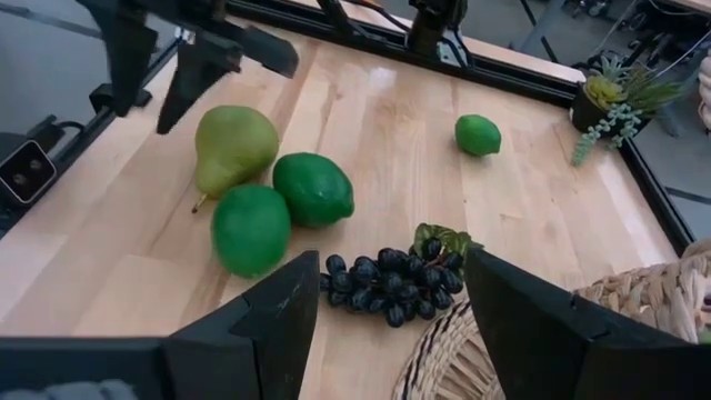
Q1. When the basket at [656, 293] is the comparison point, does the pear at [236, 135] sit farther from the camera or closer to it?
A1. farther

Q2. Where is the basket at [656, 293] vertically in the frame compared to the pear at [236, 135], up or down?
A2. down

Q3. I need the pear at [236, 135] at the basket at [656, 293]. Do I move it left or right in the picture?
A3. right

